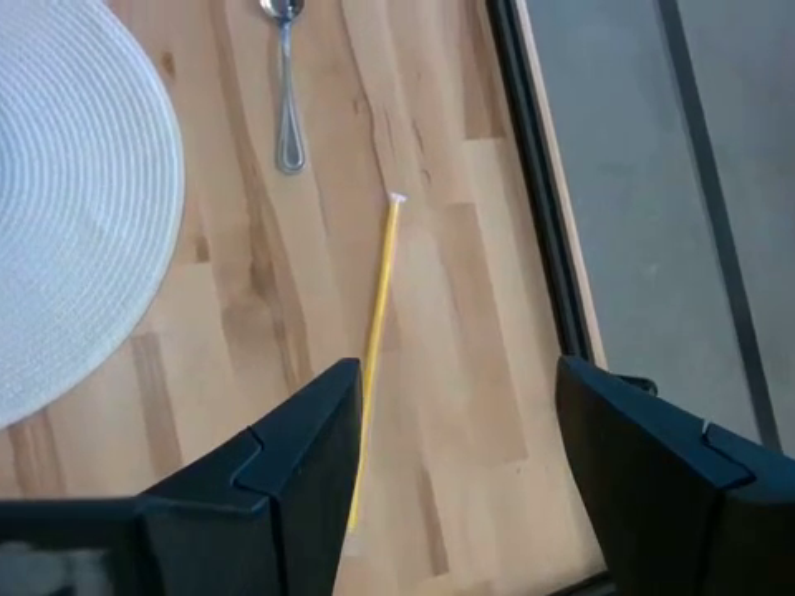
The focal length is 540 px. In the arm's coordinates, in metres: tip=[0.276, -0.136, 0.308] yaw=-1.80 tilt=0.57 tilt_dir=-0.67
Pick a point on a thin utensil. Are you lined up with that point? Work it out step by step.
Thin utensil: pixel (289, 151)
Spot straight below the gripper: (324, 378)
Offset right in the picture ≈ -0.034 m
Offset up in the picture ≈ 0.176 m
Picture right, in the arm's axes = (cos(yaw), sin(yaw)) = (cos(-1.80), sin(-1.80)) = (-0.227, -0.974)
Picture up, in the arm's axes = (-sin(yaw), cos(yaw)) = (0.974, -0.227)
Move = offset right × picture right + offset up × picture up = -0.034 × (-0.227, -0.974) + 0.176 × (0.974, -0.227) = (0.179, -0.007) m
Target = tip + move = (0.276, -0.136) + (0.179, -0.007) = (0.455, -0.143) m
Length of the move = √(0.179² + (-0.007)²) = 0.179 m
Lined up (within 0.02 m)? 0.179 ≥ 0.02, so no
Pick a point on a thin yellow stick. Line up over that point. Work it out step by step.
Thin yellow stick: pixel (396, 197)
Spot straight below the gripper: (324, 378)
Offset right in the picture ≈ 0.054 m
Offset up in the picture ≈ 0.147 m
Picture right, in the arm's axes = (cos(yaw), sin(yaw)) = (cos(-1.80), sin(-1.80)) = (-0.227, -0.974)
Picture up, in the arm's axes = (-sin(yaw), cos(yaw)) = (0.974, -0.227)
Move = offset right × picture right + offset up × picture up = 0.054 × (-0.227, -0.974) + 0.147 × (0.974, -0.227) = (0.131, -0.086) m
Target = tip + move = (0.276, -0.136) + (0.131, -0.086) = (0.407, -0.222) m
Length of the move = √(0.131² + (-0.086)²) = 0.157 m
Lined up to begin with (within 0.02 m)? 0.157 ≥ 0.02, so no
